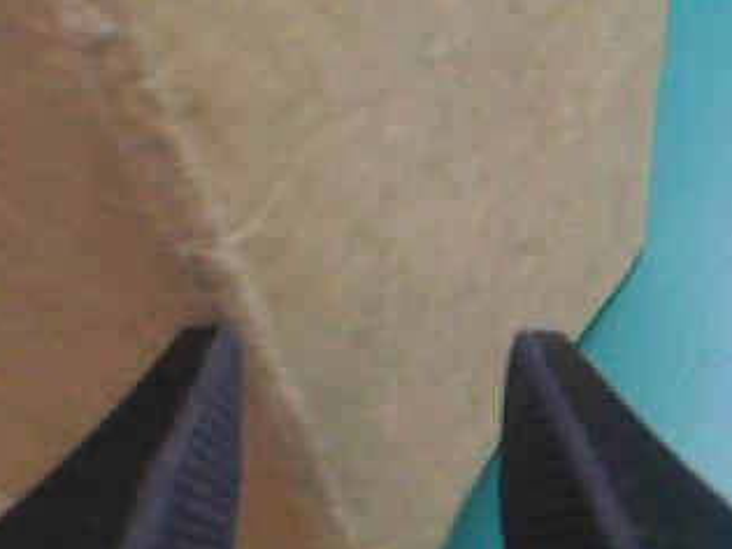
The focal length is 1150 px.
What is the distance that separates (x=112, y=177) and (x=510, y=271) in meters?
0.095

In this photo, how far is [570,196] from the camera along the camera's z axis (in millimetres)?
199

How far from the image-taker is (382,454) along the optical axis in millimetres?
178

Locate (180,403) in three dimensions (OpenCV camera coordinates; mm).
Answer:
(-16, 11, 102)

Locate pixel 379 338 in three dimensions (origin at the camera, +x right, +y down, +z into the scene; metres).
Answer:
(0.002, 0.009, 0.158)

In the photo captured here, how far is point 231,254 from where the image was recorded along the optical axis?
0.386 ft

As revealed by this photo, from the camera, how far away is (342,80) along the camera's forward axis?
120 millimetres

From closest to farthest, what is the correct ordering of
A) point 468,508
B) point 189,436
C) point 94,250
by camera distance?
point 189,436, point 94,250, point 468,508

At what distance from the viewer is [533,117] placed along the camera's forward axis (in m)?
0.170

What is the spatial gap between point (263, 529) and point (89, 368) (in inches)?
1.65

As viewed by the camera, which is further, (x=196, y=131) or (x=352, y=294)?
(x=352, y=294)

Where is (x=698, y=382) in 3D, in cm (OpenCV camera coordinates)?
(6.8, 2.2, 24.3)

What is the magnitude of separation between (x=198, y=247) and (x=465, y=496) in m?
0.126

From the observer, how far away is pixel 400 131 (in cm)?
13.7

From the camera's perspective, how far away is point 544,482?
10.3cm

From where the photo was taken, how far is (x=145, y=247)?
0.118 metres

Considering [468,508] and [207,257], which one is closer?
[207,257]

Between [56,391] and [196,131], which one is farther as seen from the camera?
[56,391]

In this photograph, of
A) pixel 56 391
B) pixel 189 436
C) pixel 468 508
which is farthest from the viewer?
pixel 468 508

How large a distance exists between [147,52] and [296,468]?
0.258ft

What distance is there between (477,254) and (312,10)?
0.238 feet

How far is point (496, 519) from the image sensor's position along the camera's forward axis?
239 mm

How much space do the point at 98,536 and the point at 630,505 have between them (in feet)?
0.126
